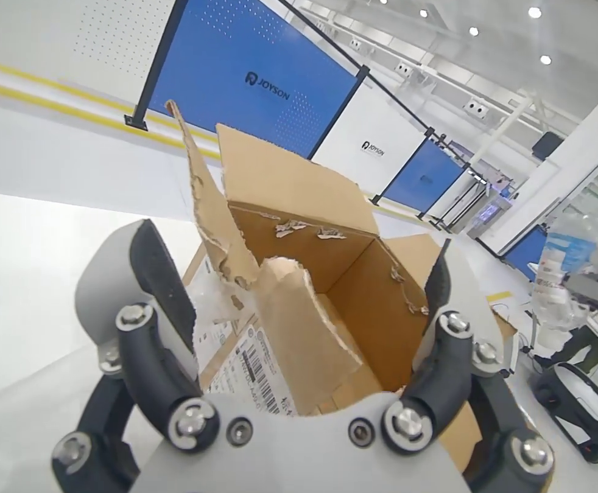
Point (377, 112) is how far from the camera?
Answer: 8.6 ft
What distance is point (386, 172) from the camera at?
Answer: 11.0 ft
How much distance separates the camera from point (522, 357)?
Answer: 8.7 ft
Using depth, how far is point (522, 357) from point (19, 336)?
Answer: 11.4 ft
How far away from the viewer does point (19, 336) sit?
Answer: 0.9 ft
distance from point (333, 52) to point (528, 234)?
Answer: 14.9 ft
